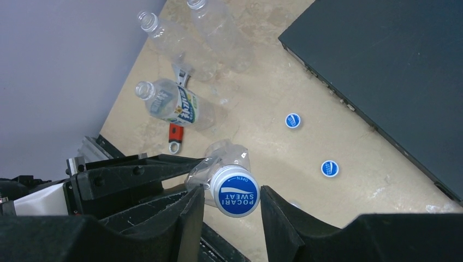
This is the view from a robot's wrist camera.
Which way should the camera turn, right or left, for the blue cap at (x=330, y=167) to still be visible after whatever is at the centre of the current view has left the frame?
right
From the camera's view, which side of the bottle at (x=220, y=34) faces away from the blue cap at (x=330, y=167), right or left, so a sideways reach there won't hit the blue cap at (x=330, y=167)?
left
